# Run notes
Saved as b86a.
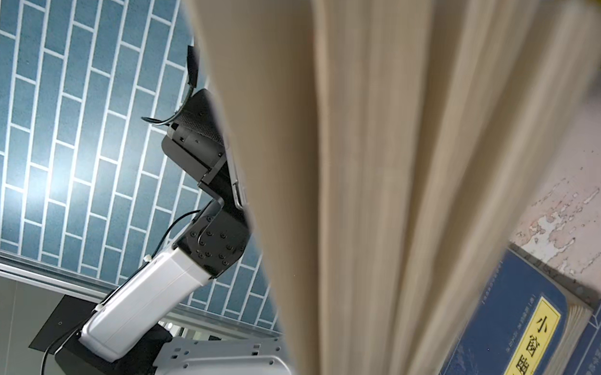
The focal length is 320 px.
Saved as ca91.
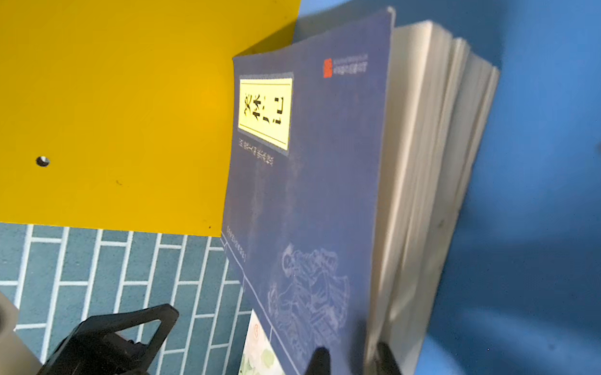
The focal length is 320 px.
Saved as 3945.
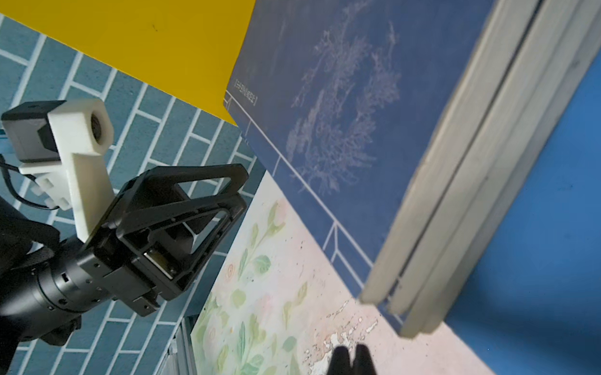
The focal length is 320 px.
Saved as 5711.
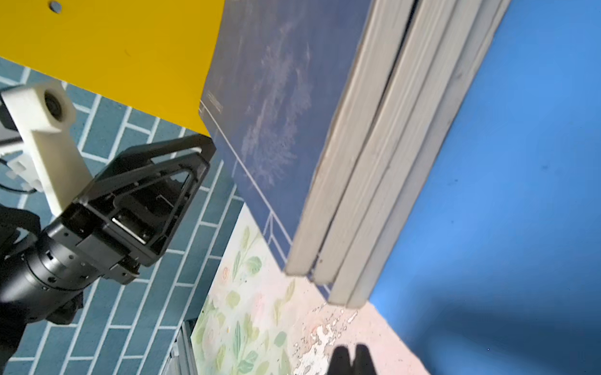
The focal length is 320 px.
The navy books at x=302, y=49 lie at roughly 11.1 cm from the camera.
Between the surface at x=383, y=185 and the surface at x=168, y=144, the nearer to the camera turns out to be the surface at x=383, y=185.
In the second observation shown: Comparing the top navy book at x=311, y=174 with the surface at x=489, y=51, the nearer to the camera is the surface at x=489, y=51.
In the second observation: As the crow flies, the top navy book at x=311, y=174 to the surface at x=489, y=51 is 7.1 cm.
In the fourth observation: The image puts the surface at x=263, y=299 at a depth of 47.0 cm.
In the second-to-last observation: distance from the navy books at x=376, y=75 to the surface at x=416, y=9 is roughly 1.9 cm
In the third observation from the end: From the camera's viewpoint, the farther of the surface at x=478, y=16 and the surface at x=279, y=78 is the surface at x=279, y=78.
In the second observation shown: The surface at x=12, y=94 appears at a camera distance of 19.7 cm.
